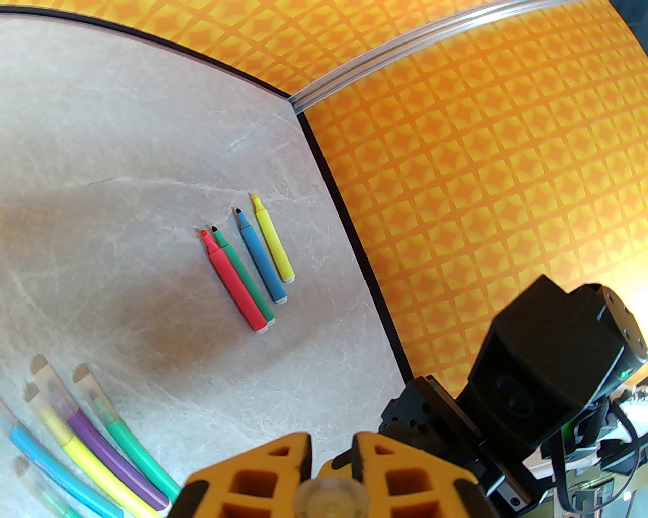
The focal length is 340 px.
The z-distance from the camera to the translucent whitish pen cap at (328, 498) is 0.06 meters.
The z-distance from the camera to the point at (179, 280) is 0.29 meters.
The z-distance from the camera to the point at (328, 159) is 0.74 meters.
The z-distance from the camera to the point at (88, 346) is 0.19 meters.
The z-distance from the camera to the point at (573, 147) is 0.51 meters.
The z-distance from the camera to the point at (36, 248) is 0.17 meters.
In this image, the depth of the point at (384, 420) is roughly 0.18 meters.
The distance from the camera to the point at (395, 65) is 0.63 meters.
